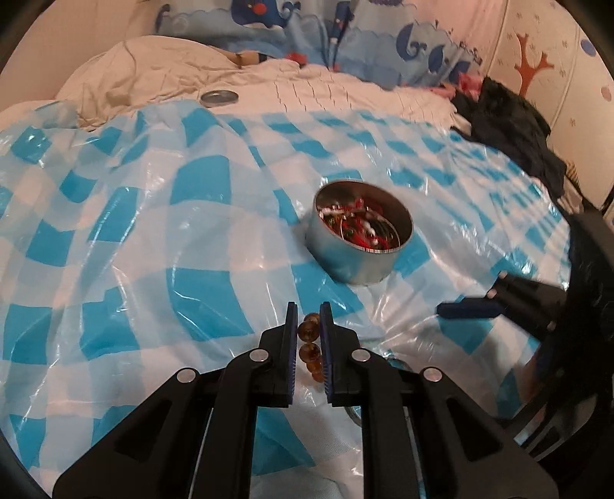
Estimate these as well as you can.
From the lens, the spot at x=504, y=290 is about 13.8 cm away.
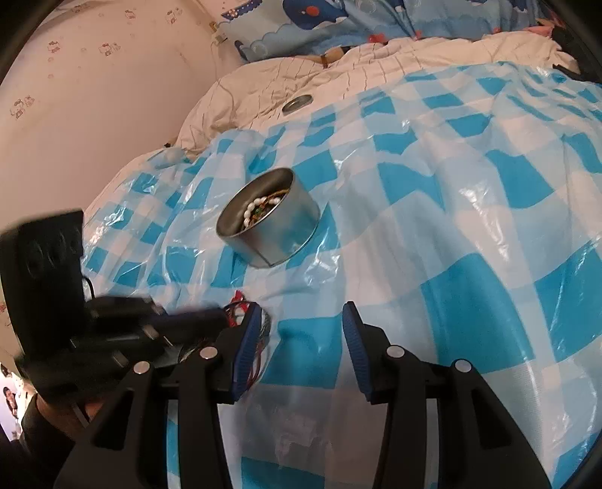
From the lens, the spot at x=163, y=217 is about 45.0 cm away.
